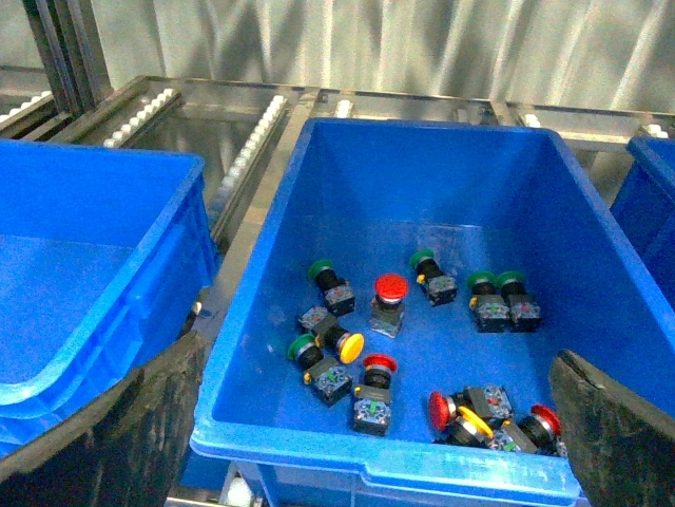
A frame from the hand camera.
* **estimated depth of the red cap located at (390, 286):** 52.0 centimetres
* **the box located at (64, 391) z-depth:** 29.4 centimetres
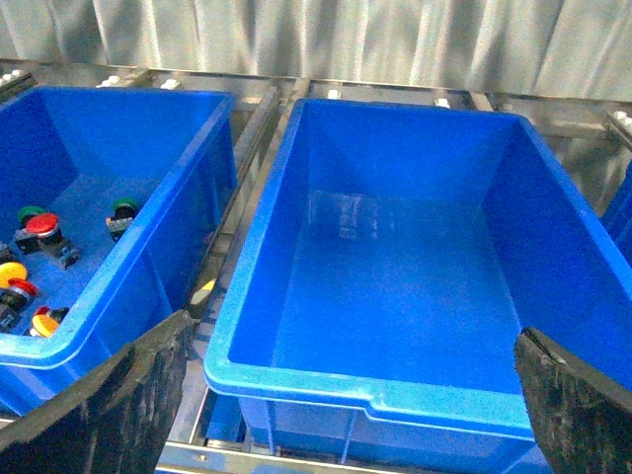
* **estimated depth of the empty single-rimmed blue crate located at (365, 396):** 25.2 centimetres
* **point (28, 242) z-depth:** 57.6 centimetres
